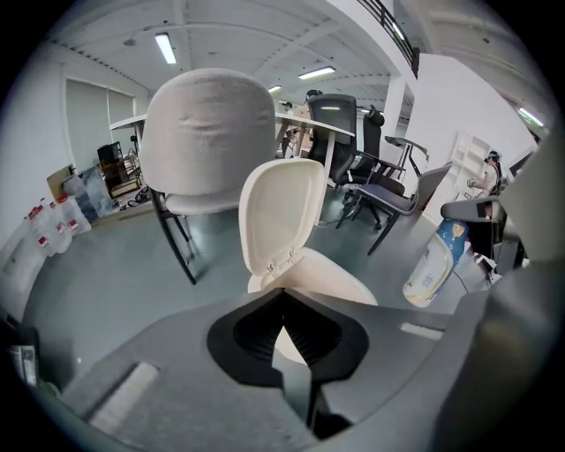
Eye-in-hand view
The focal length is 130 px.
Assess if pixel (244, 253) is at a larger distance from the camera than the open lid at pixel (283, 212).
No
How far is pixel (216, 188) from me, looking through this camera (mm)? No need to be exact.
310 mm
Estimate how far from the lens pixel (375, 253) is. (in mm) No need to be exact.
908 mm
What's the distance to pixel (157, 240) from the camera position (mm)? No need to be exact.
752 mm
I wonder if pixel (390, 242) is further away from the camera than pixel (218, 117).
Yes
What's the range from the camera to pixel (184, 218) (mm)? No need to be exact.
969 mm
